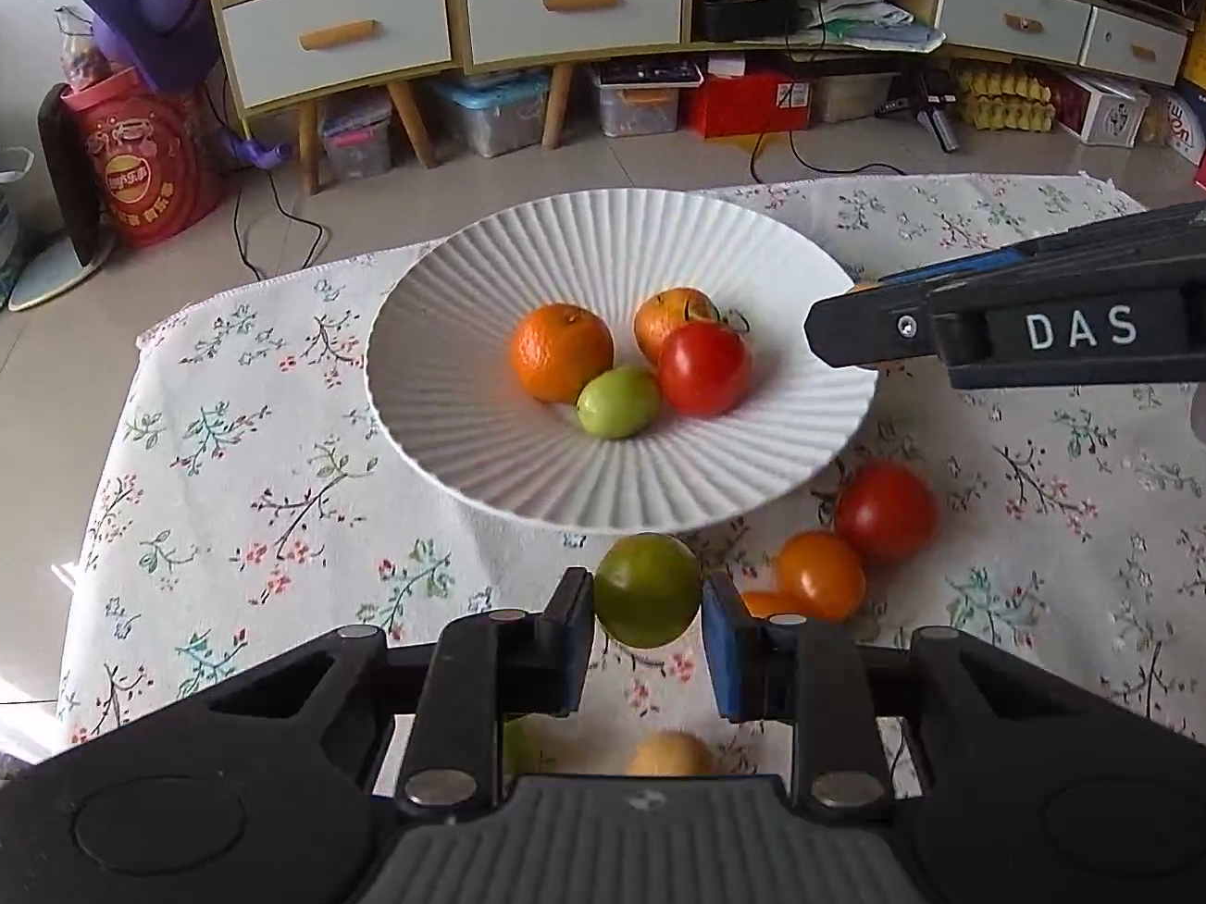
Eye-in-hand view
<question>With respect to the small orange fruit near (821, 575), is the white ribbed plate near (480, 463) on the right or the left as seen in the photo?
1. right 2. left</question>
<answer>2</answer>
<question>Is the small green fruit near (618, 402) too wide for gripper fingers that max out at 14 mm?
1. No 2. Yes</question>
<answer>2</answer>
<question>When the red tomato near (703, 367) is moved to the white ribbed plate near (480, 463), does it go right or left in the photo?
1. right 2. left</question>
<answer>2</answer>
<question>is the red tomato near (703, 367) too wide for a gripper opening of 20 mm?
1. No 2. Yes</question>
<answer>2</answer>
